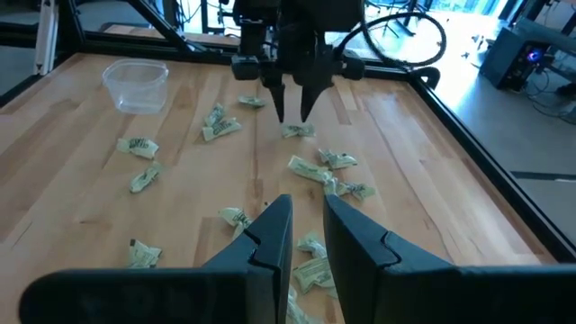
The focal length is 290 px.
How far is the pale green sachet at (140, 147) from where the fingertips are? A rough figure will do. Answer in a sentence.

Right now, the pale green sachet at (140, 147) is 340 millimeters from the gripper tips.

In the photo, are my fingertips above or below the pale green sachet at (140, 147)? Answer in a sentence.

The fingertips appear below the pale green sachet at (140, 147) in the photo.

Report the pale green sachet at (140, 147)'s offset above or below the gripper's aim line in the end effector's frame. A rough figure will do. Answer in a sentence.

The up/down move of the end effector in its own frame that lines it up with the pale green sachet at (140, 147) is 62 millimeters down.

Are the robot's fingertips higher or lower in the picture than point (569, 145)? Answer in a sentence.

In the picture, the robot's fingertips appear lower than point (569, 145).

